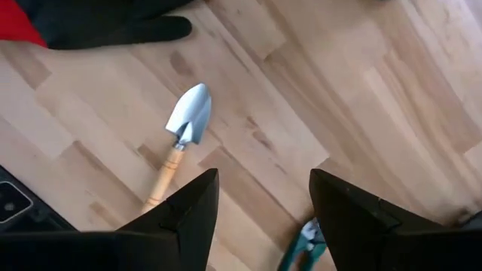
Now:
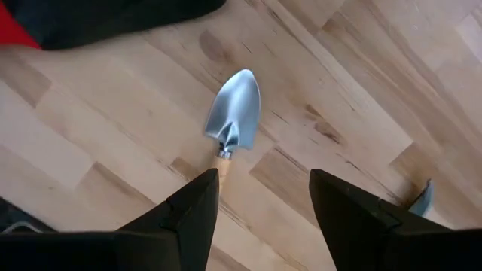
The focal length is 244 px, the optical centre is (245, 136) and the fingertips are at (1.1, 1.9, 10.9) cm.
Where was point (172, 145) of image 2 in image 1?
[138, 134]
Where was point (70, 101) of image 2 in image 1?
[63, 89]
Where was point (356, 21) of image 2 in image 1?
[290, 58]
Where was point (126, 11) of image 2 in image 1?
[119, 29]
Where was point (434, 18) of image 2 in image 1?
[347, 65]
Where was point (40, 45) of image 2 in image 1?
[47, 44]
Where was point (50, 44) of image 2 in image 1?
[55, 45]
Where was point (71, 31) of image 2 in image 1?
[73, 37]
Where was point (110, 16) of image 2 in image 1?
[105, 31]
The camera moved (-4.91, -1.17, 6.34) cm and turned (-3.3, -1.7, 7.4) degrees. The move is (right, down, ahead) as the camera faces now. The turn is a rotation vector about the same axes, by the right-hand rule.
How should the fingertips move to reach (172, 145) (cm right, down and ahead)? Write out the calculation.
In image 1: (138, 134)
Lens distortion: small
Without the rotation = (138, 134) rotated by (3.3, 1.7, -7.4) degrees = (146, 133)
Shift in x = 146 - 172 = -26 px
Pixels from centre = 146 - 245 = -99 px
Depth = (focal length * move right - pixels from centre * move ahead) / shift = (244 * (-4.91) - (-99) * 6.34) / (-26) = (-1198.04 - (-627.66)) / (-26) = -570.38 / (-26) = 21.9 cm
Right of the camera = (x - centre x) * depth / focal length = (172 - 245) * 21.9 / 244 = -6.6 cm
Down from the camera = (y - centre y) * depth / focal length = (145 - 136) * 21.9 / 244 = 0.8 cm
Offset = (right, down, depth) - fingertips = (-6.6, 0.8, 21.9) - (1.1, 1.9, 10.9) = (-7.7, -1.1, 11.0) cm
Would the fingertips close on that exact spot? no
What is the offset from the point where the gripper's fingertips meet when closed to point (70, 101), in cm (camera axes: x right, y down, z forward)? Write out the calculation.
In image 1: (63, 89)
Lens distortion: small
Without the rotation = (63, 89) rotated by (3.3, 1.7, -7.4) degrees = (67, 99)
Shift in x = 67 - 70 = -3 px, too small to triangulate
Estimated depth: about 22.0 cm
Right of the camera: about -16.0 cm
Down from the camera: about -3.2 cm
Offset = (right, down, depth) - fingertips = (-16.0, -3.2, 22.0) - (1.1, 1.9, 10.9) = (-17.1, -5.1, 11.1) cm
Would the fingertips close on that exact spot? no
